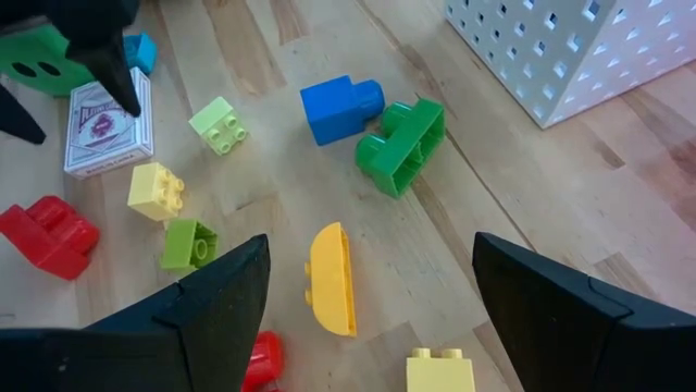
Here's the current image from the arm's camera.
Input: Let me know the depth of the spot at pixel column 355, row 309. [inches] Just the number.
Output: 8.7
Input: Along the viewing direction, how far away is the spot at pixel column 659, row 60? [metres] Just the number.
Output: 0.230
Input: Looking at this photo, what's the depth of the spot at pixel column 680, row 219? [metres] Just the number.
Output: 0.213
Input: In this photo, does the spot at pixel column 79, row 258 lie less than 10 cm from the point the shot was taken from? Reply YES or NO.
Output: NO
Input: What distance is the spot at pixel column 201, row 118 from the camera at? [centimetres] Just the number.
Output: 26.6
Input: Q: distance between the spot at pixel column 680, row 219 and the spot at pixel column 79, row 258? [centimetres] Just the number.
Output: 40.0
